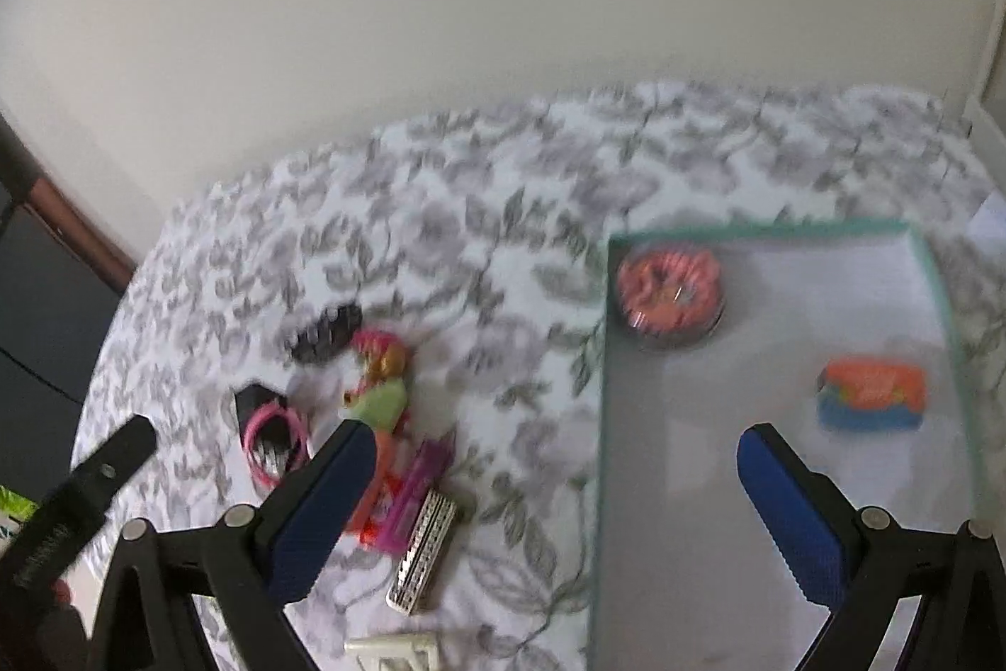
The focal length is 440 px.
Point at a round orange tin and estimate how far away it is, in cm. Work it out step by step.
Position in the image: (670, 290)
Edges: (618, 300), (722, 290)
Apparent size = sqrt((722 - 618)^2 + (300 - 290)^2) = 104 px
Actual size ≈ 6.2 cm
Depth = focal length * actual size / apparent size = 440 * 6.2 / 104 = 26.2 cm
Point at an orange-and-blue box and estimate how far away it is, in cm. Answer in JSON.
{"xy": [872, 392], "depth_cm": 19.0}
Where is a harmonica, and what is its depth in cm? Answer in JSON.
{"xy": [424, 548], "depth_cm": 21.4}
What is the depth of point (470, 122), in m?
0.445
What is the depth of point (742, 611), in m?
0.168
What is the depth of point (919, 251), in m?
0.224
